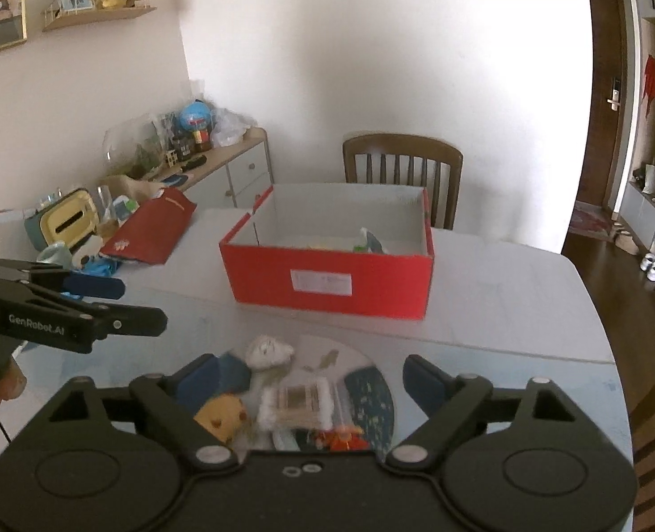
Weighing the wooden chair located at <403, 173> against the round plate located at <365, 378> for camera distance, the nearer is the round plate.
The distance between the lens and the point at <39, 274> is 175 mm.
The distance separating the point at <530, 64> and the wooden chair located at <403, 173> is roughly 660 mm.
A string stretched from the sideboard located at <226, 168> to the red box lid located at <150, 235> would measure 521 mm.
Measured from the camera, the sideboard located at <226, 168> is 1080 mm away.
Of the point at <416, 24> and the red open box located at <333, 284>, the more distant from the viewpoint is the point at <416, 24>.
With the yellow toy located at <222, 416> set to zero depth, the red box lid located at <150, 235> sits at 346 mm.
